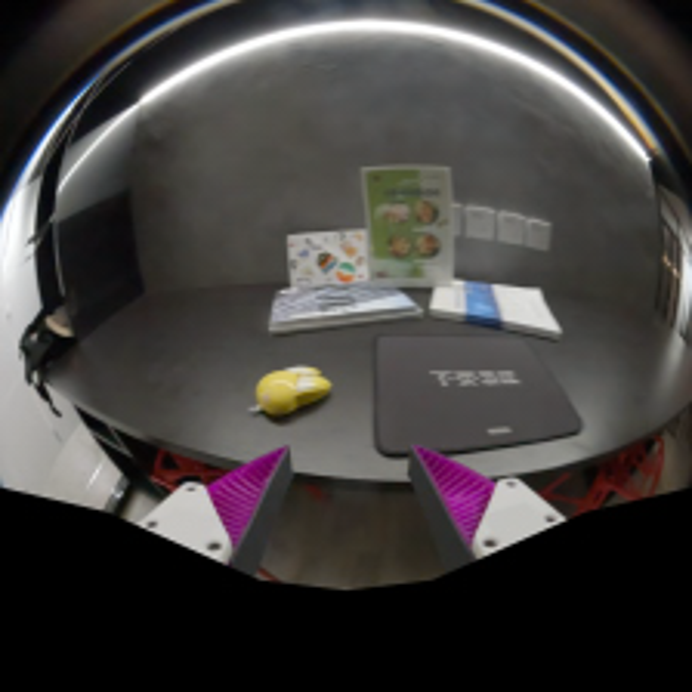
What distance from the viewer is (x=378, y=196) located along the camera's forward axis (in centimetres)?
57.4

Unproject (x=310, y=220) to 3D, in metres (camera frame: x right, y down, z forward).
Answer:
(-0.100, -0.345, 0.691)

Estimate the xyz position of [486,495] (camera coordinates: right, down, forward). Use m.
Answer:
(0.057, 0.061, 0.086)

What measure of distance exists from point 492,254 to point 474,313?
0.300 meters

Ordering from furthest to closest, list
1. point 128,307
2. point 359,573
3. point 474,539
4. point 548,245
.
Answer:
point 359,573, point 128,307, point 548,245, point 474,539

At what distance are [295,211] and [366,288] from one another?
302mm

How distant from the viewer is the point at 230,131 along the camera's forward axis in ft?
1.825

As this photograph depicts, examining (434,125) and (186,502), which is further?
(434,125)

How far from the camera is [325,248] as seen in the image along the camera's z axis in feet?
2.274

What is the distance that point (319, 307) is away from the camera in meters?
0.576

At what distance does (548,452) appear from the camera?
0.755 feet

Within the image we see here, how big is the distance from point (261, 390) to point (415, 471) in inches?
9.06

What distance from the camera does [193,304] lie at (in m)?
0.685

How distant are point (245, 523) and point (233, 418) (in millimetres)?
258

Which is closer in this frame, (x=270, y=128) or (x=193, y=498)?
(x=193, y=498)

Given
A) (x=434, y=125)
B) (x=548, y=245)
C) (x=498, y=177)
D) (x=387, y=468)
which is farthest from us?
(x=548, y=245)

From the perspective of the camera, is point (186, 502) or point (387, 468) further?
point (387, 468)

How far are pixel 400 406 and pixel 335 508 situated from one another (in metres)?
1.089

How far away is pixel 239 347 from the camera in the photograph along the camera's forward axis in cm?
46.1

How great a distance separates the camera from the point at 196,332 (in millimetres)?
526

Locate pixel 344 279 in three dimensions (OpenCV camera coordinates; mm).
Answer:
(-6, -177, 715)

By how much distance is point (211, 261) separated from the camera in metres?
0.777

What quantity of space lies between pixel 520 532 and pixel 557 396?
0.356m
